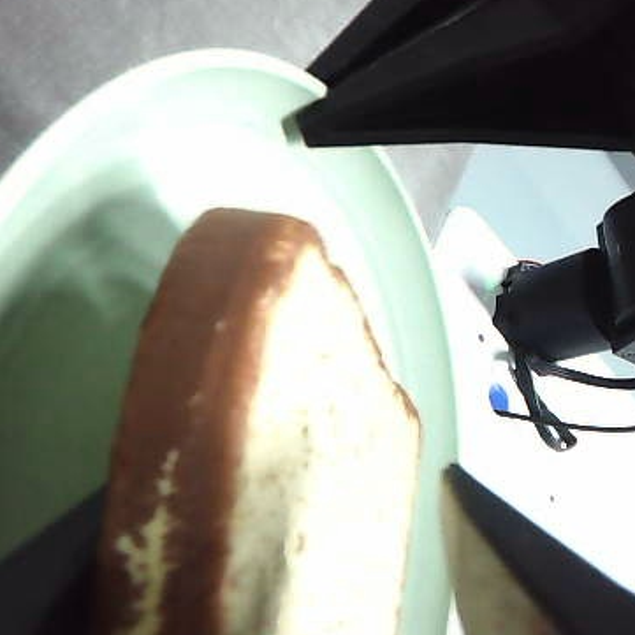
Query: fingers -> the plate at pixel (50, 349): lateral, vertical, depth? [centimetres] Round it. Answer in a sentence.
Result: Relative to the jaws and in their own frame, the plate at pixel (50, 349) is 4 centimeters left, 2 centimeters up and 2 centimeters forward.
Query: In the robot's wrist image, does the tool tip move up or down to aim at the bread at pixel (262, 472)? Answer in a sentence.
Result: In image space, the end effector points at the bread at pixel (262, 472) after moving up.
